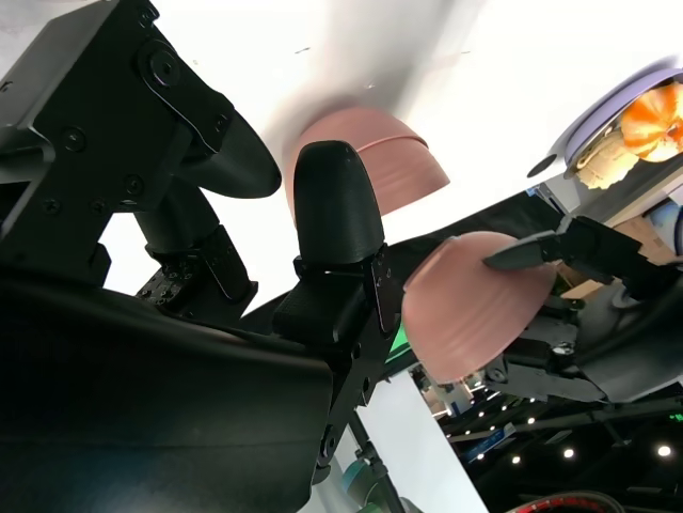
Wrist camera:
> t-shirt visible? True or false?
false
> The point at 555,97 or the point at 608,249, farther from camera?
the point at 555,97
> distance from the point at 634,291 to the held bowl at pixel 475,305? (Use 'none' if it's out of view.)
~9.3 cm
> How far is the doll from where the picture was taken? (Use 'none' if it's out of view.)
none
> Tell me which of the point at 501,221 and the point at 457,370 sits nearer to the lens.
the point at 457,370
